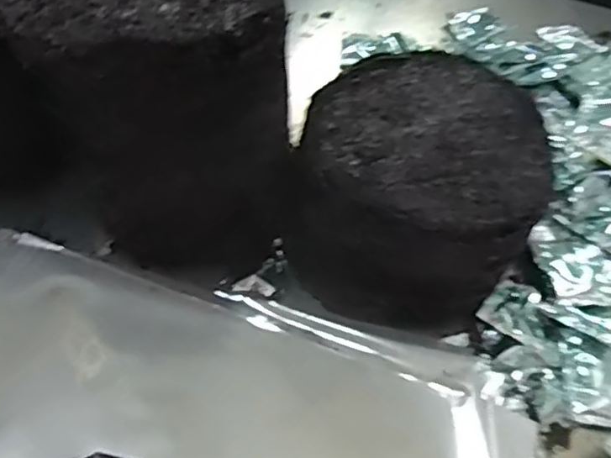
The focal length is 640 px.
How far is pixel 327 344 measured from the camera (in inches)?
21.18

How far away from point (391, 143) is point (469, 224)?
0.329 feet

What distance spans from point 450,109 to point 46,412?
1.354 feet

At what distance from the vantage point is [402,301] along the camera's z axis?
53.5 cm

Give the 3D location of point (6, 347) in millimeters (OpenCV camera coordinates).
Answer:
(-242, 95, 511)

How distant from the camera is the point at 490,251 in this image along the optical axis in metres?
0.500

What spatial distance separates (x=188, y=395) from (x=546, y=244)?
13.97 inches

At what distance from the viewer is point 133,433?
0.488 metres

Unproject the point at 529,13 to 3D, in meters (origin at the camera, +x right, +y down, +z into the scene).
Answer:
(0.338, -0.326, 0.958)

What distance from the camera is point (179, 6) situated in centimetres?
44.0

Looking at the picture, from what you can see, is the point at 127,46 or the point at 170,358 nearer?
the point at 127,46

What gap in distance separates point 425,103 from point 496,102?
60 mm

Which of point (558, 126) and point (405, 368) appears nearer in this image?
point (405, 368)

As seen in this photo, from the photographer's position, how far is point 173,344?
0.530m

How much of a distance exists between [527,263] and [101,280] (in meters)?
0.399

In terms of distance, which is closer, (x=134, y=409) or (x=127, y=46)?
(x=127, y=46)

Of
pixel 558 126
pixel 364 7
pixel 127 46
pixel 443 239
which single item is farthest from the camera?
pixel 364 7

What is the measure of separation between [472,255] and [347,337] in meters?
0.130

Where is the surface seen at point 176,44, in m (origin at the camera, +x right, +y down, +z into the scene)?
(-0.083, -0.120, 0.402)

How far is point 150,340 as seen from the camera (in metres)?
0.531

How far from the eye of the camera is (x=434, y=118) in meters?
0.551

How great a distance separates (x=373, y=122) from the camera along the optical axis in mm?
544

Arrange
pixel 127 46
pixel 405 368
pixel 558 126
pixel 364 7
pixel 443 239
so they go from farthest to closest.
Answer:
pixel 364 7, pixel 558 126, pixel 405 368, pixel 443 239, pixel 127 46
